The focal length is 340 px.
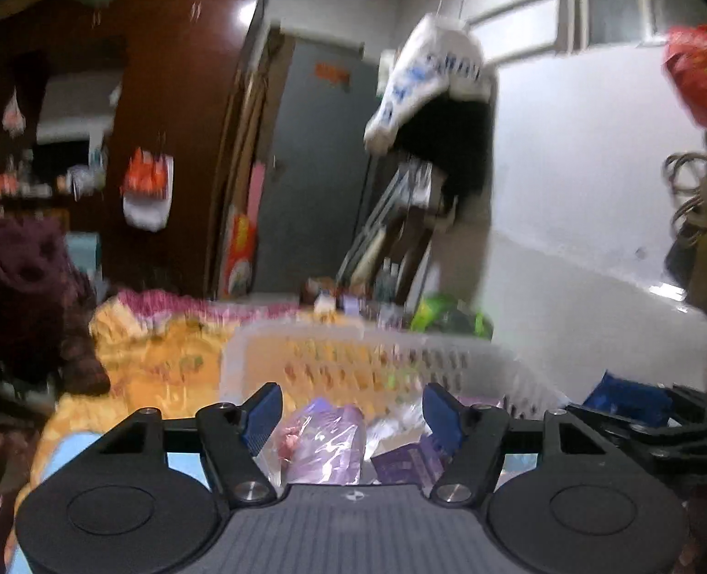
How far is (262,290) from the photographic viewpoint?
2563 mm

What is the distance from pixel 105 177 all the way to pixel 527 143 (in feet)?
7.65

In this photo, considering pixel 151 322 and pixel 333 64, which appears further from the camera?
pixel 333 64

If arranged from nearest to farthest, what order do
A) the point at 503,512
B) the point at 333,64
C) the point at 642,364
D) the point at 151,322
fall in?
the point at 503,512 < the point at 642,364 < the point at 151,322 < the point at 333,64

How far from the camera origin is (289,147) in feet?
7.56

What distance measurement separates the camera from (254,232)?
2392 mm

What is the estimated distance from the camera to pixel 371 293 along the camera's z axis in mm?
1690

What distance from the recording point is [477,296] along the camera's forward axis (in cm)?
117.5

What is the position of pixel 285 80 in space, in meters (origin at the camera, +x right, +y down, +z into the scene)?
(-0.483, -1.514, 2.119)

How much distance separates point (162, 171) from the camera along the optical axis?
1.79m

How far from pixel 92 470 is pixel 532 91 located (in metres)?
1.33

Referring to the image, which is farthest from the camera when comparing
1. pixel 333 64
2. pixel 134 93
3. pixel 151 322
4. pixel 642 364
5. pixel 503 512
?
pixel 333 64

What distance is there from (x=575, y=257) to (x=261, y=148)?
2214 mm

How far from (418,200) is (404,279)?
38.3 cm

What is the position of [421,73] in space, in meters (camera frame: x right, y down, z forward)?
(0.218, -0.691, 0.929)

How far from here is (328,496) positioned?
0.06m

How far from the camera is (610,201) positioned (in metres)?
0.67

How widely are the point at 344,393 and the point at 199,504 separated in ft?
0.86

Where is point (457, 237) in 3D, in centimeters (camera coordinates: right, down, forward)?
(42.1, -20.5, 133.6)

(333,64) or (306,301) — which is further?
(333,64)

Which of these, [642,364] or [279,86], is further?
[279,86]

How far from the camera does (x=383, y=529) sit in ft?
0.16

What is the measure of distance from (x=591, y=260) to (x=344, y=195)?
6.700ft
